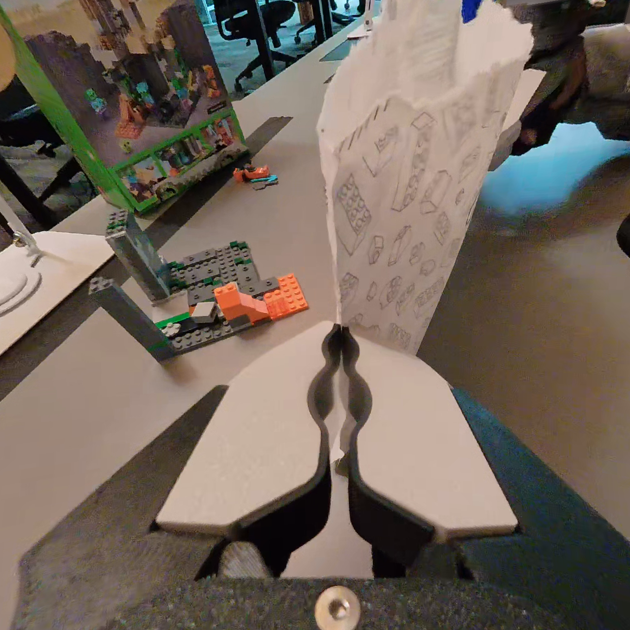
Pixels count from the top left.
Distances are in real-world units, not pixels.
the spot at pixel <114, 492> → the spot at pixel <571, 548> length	8 centimetres.
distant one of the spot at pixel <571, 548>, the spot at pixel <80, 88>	The spot at pixel <80, 88>.
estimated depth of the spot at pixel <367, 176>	12 centimetres.
